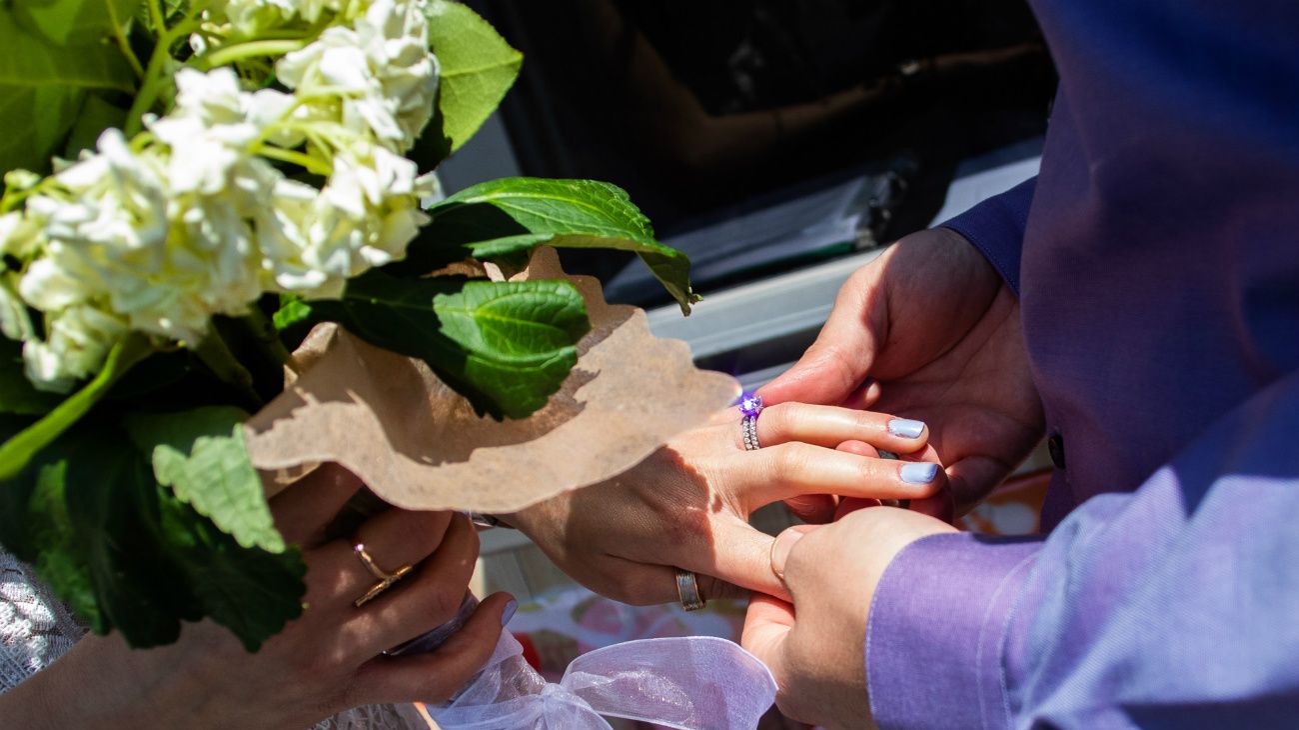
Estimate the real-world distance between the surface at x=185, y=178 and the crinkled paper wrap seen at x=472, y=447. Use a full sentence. The Euclidean distance from the surface at x=185, y=178 to the crinkled paper wrap seen at x=472, y=447 measures 17.5 centimetres.
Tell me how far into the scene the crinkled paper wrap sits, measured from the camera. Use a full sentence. The distance from the camera to the crinkled paper wrap comes out to 59.4 centimetres.
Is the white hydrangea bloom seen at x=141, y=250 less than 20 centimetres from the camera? nope
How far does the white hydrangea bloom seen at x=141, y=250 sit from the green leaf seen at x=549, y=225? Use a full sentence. The distance separating the green leaf seen at x=549, y=225 and the white hydrangea bloom seen at x=141, y=250 is roughly 18.8 centimetres.
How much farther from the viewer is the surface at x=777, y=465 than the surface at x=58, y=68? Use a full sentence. The front-to-back separation from the surface at x=58, y=68 back to the surface at x=777, y=465 is 25.4 centimetres.
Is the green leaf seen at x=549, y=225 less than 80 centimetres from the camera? yep
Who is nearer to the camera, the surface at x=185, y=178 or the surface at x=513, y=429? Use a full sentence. Looking at the surface at x=185, y=178 and the surface at x=513, y=429, the camera sits closer to the surface at x=185, y=178.
